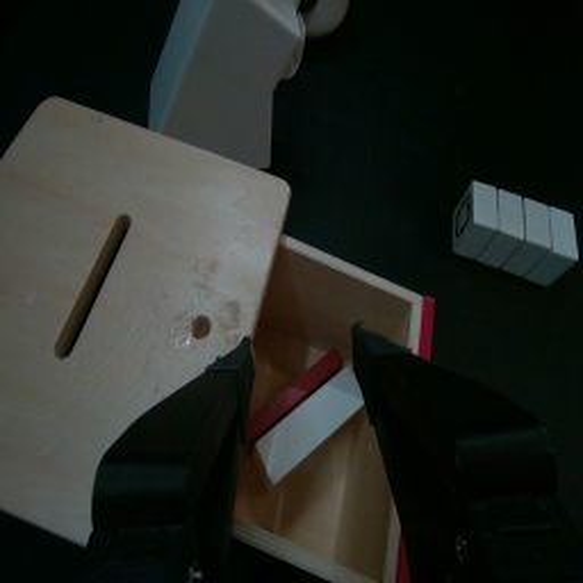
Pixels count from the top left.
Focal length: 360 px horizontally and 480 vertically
farther from lens, point (515, 110) or point (208, 23) = point (515, 110)
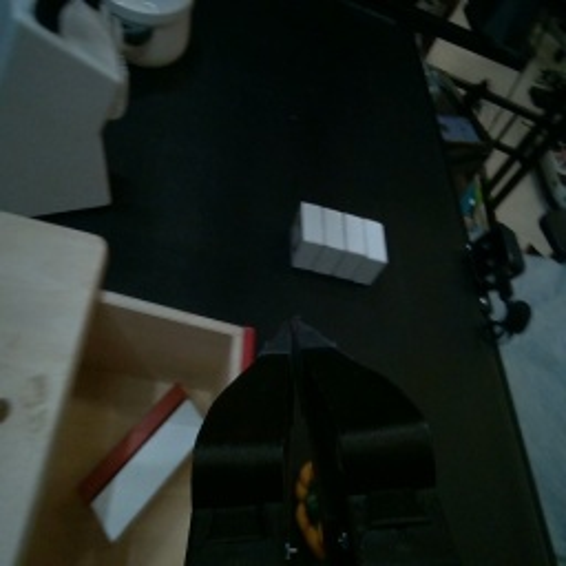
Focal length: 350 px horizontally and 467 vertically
farther from lens, point (372, 279) or point (359, 436) = point (372, 279)
